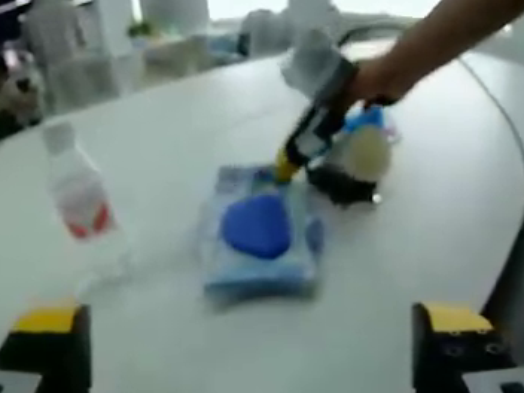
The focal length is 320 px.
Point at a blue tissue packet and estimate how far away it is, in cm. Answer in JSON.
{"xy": [244, 210], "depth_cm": 37.6}
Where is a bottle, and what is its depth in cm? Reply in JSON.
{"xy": [76, 185], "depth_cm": 25.7}
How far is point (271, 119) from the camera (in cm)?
67.6
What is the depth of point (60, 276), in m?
0.316
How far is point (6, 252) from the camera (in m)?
0.356
